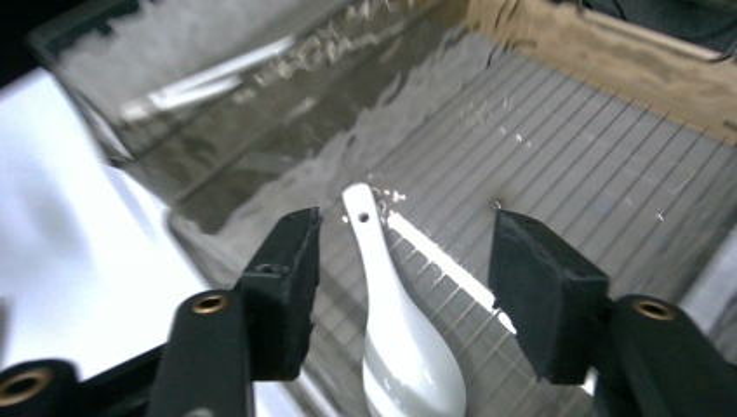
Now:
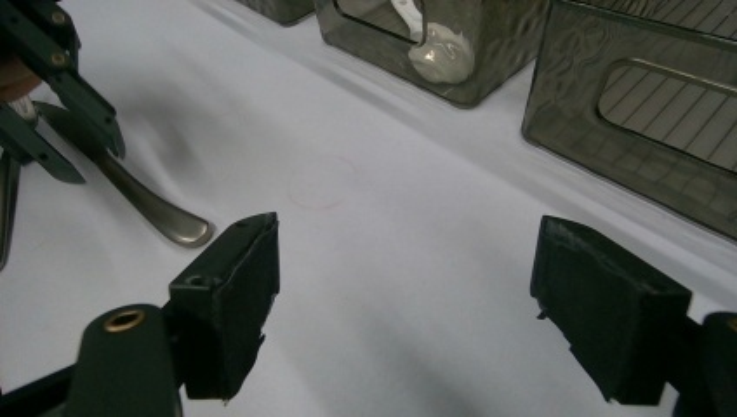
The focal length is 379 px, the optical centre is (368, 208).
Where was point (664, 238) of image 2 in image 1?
out of view
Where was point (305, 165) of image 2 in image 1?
out of view
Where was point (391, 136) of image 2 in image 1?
out of view
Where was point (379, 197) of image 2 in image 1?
out of view
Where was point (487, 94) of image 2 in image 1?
out of view
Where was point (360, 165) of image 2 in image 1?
out of view
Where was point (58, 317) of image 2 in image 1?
out of view
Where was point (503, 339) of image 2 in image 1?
out of view
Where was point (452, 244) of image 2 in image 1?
out of view
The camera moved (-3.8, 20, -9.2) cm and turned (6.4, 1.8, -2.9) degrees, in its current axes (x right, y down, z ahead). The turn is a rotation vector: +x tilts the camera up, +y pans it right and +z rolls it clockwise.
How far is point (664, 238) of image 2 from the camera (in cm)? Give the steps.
Match in image 1: out of view, so can't triangulate
Depth ≈ 16.1 cm
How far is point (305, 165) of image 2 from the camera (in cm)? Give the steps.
Match in image 1: out of view, so can't triangulate
Depth ≈ 22.0 cm
